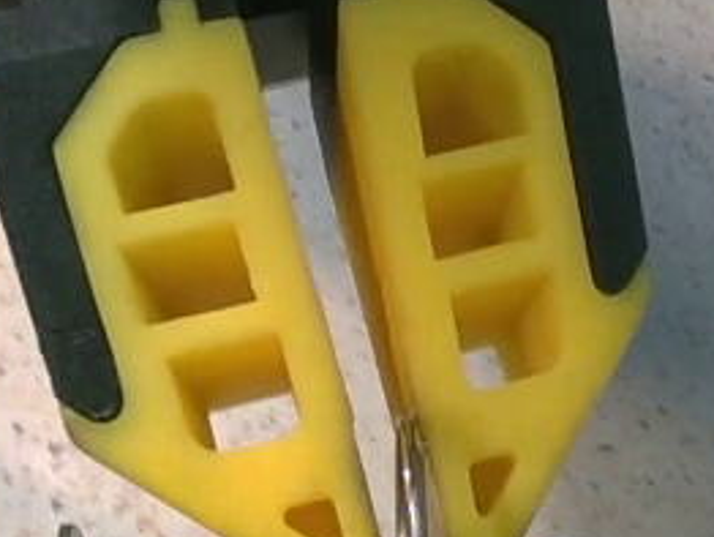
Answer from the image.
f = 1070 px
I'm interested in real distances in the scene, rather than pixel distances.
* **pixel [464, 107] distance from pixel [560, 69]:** 0.4 in
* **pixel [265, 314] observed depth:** 4.0 in
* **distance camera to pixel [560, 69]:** 4.0 in
